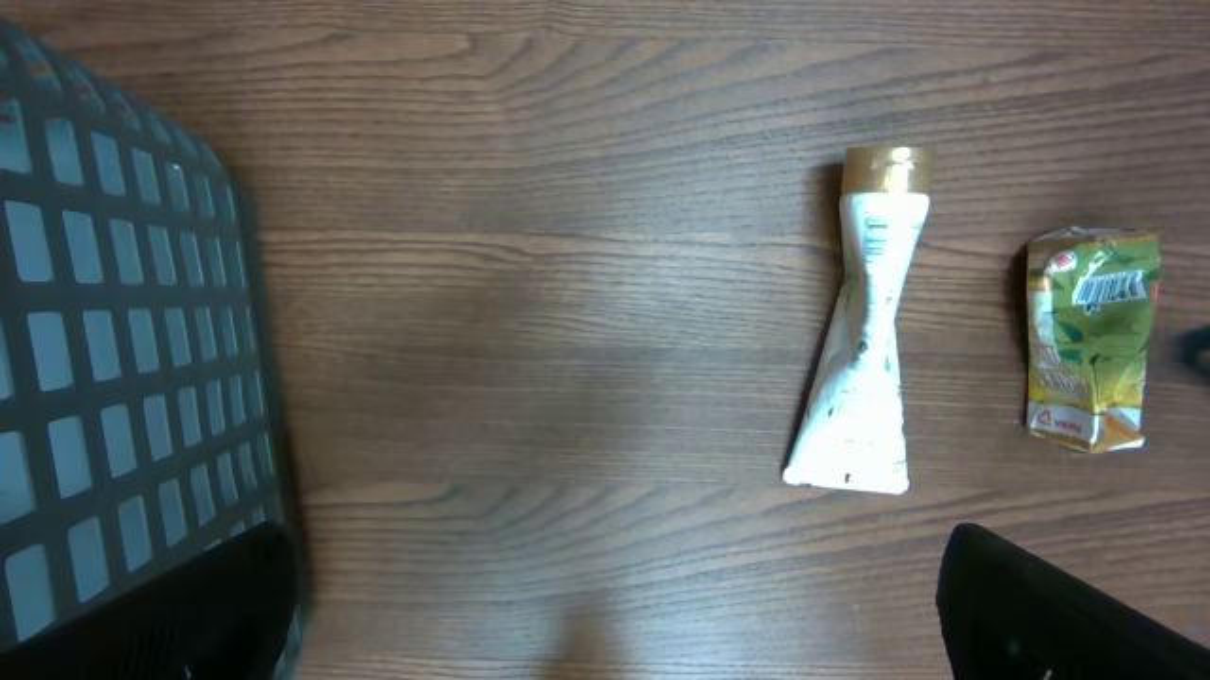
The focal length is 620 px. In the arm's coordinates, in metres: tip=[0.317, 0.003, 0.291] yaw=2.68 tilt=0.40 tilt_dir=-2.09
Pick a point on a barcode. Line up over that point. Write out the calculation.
Barcode: pixel (1103, 289)
Spot straight below the gripper: (593, 367)
Offset right in the image ≈ 0.292 m
Offset up in the image ≈ 0.053 m
Image right, in the arm's axes = (cos(yaw), sin(yaw)) = (cos(2.68), sin(2.68)) = (-0.895, 0.445)
Image up, in the arm's axes = (-sin(yaw), cos(yaw)) = (-0.445, -0.895)
Move = offset right × image right + offset up × image up = 0.292 × (-0.895, 0.445) + 0.053 × (-0.445, -0.895) = (-0.285, 0.083) m
New position = tip + move = (0.317, 0.003) + (-0.285, 0.083) = (0.032, 0.086) m
Distance to move = √((-0.285)² + 0.083²) = 0.297 m
Lined up before moving (within 0.02 m)? 0.297 ≥ 0.02, so no
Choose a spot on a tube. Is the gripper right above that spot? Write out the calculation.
Tube: pixel (851, 452)
Spot straight below the gripper: (593, 367)
Offset right in the image ≈ 0.159 m
Offset up in the image ≈ -0.048 m
Image right, in the arm's axes = (cos(yaw), sin(yaw)) = (cos(2.68), sin(2.68)) = (-0.895, 0.445)
Image up, in the arm's axes = (-sin(yaw), cos(yaw)) = (-0.445, -0.895)
Move = offset right × image right + offset up × image up = 0.159 × (-0.895, 0.445) + (-0.048) × (-0.445, -0.895) = (-0.121, 0.114) m
New position = tip + move = (0.317, 0.003) + (-0.121, 0.114) = (0.196, 0.117) m
Distance to move = √((-0.121)² + 0.114²) = 0.166 m
Lined up (within 0.02 m)? 0.166 ≥ 0.02, so no
